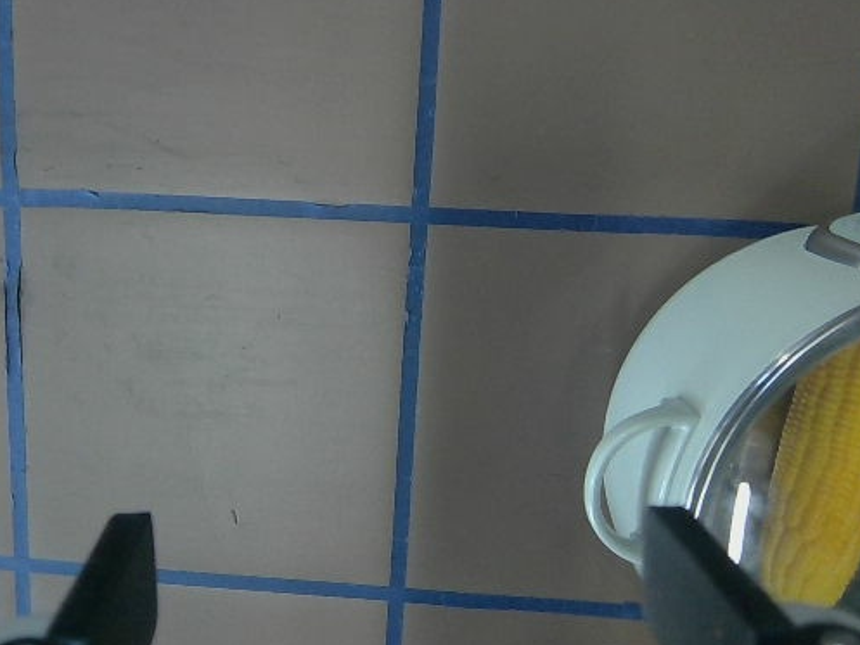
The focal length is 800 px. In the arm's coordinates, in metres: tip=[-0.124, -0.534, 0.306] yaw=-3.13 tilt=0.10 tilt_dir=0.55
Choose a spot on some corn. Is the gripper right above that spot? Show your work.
Corn: pixel (822, 498)
Spot straight below the gripper: (396, 259)
Gap right in the image: about 0.198 m
Gap up in the image: about -0.096 m
Image right, in the arm's axes = (cos(yaw), sin(yaw)) = (cos(-3.13), sin(-3.13)) = (-1.000, -0.012)
Image up, in the arm's axes = (-sin(yaw), cos(yaw)) = (0.012, -1.000)
Move = gap right * image right + gap up * image up = 0.198 * (-1.000, -0.012) + (-0.096) * (0.012, -1.000) = (-0.199, 0.094) m
Target = tip + move = (-0.124, -0.534) + (-0.199, 0.094) = (-0.323, -0.440) m
Length of the move = sqrt((-0.199)^2 + 0.094^2) = 0.220 m
Lined up (within 0.02 m)? 0.220 >= 0.02, so no
